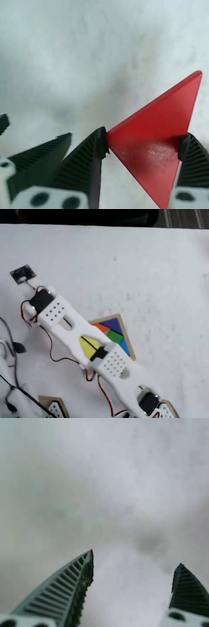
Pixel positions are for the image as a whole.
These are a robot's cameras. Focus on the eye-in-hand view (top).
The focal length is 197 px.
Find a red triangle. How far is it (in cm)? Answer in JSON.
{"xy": [158, 118], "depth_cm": 12.1}
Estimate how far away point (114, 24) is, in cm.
18.9
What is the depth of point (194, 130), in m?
0.19
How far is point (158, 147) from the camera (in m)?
0.13
